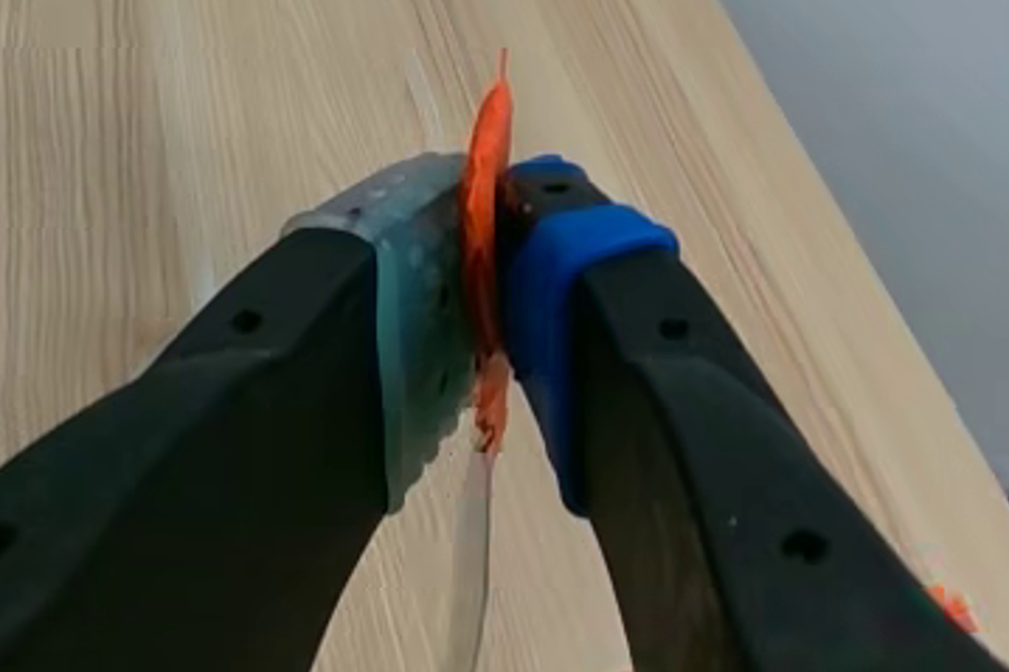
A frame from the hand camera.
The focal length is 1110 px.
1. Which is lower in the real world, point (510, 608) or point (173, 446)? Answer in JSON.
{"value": "point (510, 608)"}
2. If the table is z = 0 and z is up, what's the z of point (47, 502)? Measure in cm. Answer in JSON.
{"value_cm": 38.7}
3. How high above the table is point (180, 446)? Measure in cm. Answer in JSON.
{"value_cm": 38.6}
